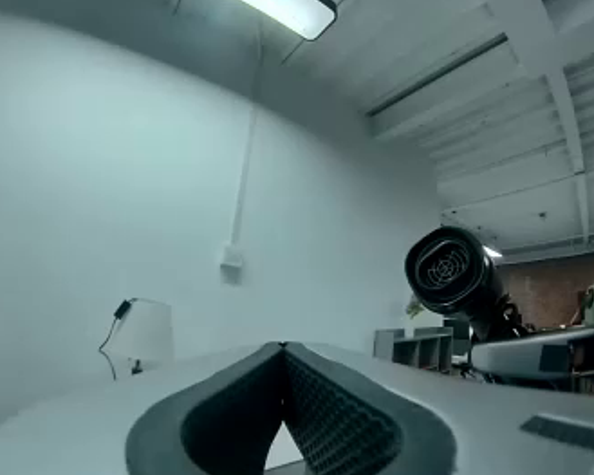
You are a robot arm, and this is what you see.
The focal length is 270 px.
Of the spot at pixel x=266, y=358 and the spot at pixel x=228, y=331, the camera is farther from the spot at pixel x=228, y=331.
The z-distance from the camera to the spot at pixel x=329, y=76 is 5.4 ft.
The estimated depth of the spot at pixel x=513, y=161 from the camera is 7.8 ft.
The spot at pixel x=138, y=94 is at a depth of 3.3 ft.
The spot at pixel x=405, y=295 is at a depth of 6.3 ft.
